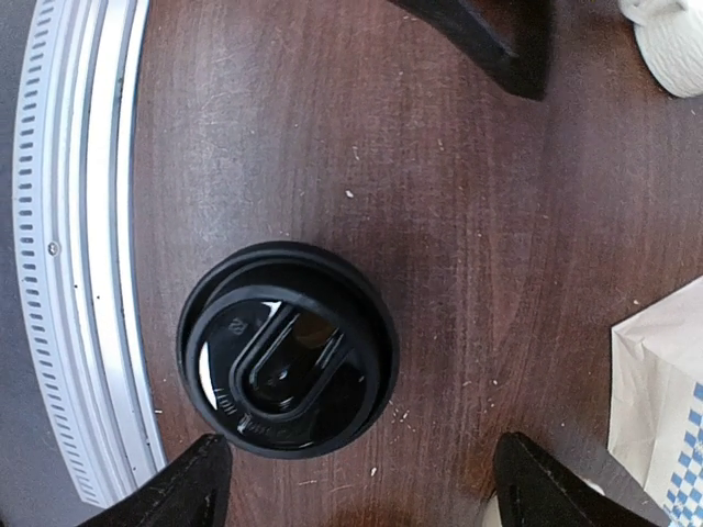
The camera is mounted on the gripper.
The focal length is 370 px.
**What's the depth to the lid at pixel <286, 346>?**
Approximately 0.120 metres

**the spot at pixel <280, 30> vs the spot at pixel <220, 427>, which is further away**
The spot at pixel <280, 30>

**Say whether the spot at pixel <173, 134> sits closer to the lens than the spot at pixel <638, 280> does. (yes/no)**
Yes

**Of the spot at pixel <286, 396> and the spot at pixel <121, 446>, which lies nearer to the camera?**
The spot at pixel <286, 396>

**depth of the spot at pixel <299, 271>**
Approximately 0.126 metres

